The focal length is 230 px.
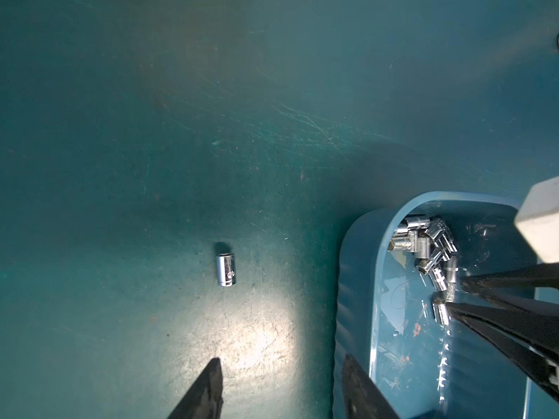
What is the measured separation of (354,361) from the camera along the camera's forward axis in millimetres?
85

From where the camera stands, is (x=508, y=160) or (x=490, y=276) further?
(x=508, y=160)

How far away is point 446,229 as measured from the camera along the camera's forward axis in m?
0.22

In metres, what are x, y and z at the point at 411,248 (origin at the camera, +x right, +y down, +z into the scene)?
(0.122, 0.034, 0.214)

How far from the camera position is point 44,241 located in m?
0.14

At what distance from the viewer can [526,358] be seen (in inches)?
5.48

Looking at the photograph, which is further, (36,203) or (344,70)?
(344,70)

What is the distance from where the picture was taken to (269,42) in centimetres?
18.2

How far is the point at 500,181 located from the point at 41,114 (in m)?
0.41

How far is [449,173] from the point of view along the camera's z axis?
238 millimetres

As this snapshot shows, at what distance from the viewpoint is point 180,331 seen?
0.544 feet

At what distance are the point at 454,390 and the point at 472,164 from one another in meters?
0.22

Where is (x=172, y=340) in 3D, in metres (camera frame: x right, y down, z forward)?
(-0.076, 0.087, 0.165)

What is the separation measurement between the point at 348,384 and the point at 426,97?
0.25 metres

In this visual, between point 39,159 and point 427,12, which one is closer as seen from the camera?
point 39,159

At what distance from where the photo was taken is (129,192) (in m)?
0.16

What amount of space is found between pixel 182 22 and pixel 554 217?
23.2 cm

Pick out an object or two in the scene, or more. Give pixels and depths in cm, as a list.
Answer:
- mat (96, 145): 15.1 cm
